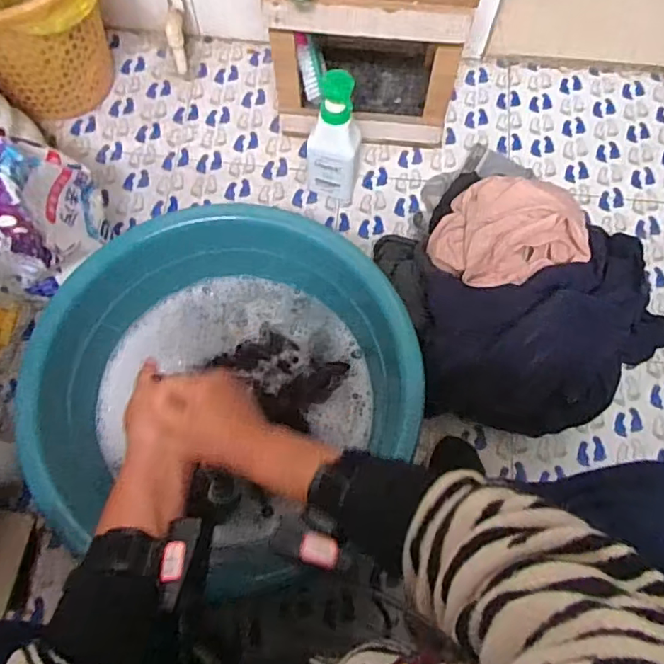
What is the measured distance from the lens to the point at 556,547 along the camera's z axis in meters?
0.330

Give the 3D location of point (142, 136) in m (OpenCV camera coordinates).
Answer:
(-0.346, -0.357, 1.013)

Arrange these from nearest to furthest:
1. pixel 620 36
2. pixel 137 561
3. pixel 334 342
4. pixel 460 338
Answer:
pixel 137 561
pixel 460 338
pixel 334 342
pixel 620 36

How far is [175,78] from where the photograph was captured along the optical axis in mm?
1048

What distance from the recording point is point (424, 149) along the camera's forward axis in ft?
3.321

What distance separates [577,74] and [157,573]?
1111 millimetres

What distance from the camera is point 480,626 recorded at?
0.302m

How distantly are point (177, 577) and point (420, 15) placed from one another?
734 millimetres

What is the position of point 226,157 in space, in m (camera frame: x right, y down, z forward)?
(-0.190, -0.315, 1.003)

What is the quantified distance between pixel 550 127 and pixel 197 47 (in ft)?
2.252

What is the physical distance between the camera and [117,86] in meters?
1.036

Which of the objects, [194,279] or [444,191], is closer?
[194,279]

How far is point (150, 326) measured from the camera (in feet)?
2.691

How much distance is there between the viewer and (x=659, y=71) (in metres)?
1.074

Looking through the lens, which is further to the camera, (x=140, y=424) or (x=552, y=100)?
(x=552, y=100)

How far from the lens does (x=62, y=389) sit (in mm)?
711

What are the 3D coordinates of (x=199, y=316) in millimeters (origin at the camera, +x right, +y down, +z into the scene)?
(-200, -23, 838)

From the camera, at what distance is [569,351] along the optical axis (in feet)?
2.502

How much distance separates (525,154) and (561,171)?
70 millimetres

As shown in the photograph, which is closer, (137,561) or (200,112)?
(137,561)

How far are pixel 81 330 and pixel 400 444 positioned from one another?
0.442 meters

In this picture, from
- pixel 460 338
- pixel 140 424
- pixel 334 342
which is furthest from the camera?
pixel 334 342

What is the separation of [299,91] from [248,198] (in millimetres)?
198
